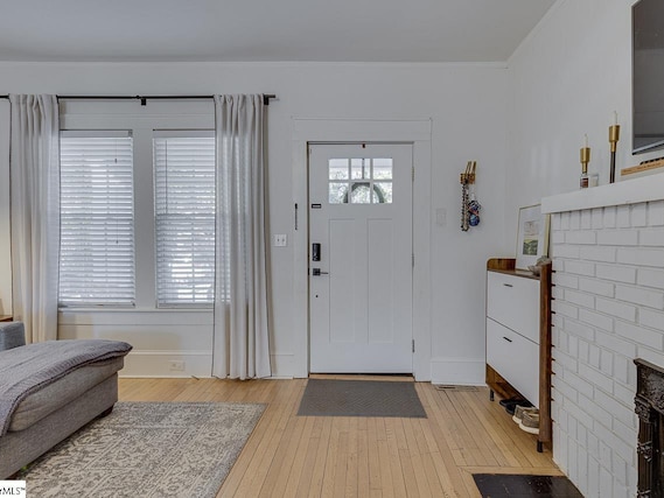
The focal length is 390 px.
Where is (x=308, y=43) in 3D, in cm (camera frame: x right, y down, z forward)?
(-17, -156, 296)

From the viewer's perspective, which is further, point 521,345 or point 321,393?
point 321,393

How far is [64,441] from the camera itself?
7.68ft

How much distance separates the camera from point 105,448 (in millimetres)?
2256

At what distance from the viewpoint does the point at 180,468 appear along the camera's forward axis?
2.06 meters

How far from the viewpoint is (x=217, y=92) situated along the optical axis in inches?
132

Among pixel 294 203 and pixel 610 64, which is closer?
pixel 610 64

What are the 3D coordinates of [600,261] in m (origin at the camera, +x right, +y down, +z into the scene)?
(1.17, 0.06, 1.65)

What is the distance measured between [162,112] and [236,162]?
79 cm

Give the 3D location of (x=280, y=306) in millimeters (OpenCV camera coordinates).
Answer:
(-439, 492, 3363)

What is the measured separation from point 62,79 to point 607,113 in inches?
159

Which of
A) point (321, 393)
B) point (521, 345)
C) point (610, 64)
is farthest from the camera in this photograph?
point (321, 393)

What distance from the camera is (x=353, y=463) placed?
209 cm

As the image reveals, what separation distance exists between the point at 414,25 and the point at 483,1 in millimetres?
460

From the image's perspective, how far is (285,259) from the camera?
3.35 meters

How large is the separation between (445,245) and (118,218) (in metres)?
2.82

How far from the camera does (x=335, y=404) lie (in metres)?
2.84

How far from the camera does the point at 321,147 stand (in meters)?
3.34

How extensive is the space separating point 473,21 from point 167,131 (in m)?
2.55

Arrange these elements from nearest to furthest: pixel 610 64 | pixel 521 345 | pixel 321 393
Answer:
pixel 610 64 < pixel 521 345 < pixel 321 393

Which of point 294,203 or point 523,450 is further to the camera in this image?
point 294,203

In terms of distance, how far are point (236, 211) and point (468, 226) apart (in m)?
1.94

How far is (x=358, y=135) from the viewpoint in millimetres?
3262
